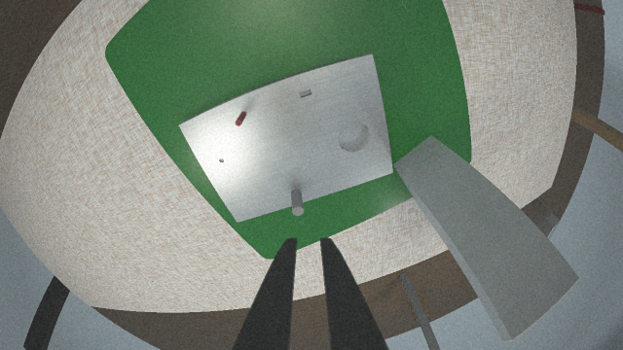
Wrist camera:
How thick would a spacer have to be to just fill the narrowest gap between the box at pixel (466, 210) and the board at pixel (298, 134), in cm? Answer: 0.4
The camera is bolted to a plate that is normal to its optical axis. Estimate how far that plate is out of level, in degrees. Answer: 32
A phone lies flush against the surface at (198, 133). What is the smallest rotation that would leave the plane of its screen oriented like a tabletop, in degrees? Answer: 0
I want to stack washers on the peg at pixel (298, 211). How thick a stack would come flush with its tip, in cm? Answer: 2.6
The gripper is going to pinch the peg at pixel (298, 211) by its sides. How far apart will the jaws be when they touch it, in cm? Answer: 1.0
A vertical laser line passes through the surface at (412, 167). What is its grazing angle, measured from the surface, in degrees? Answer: 0
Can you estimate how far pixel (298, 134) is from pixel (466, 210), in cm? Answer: 14.2
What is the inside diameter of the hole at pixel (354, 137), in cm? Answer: 2.8
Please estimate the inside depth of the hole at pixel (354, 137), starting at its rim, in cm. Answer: 0.6
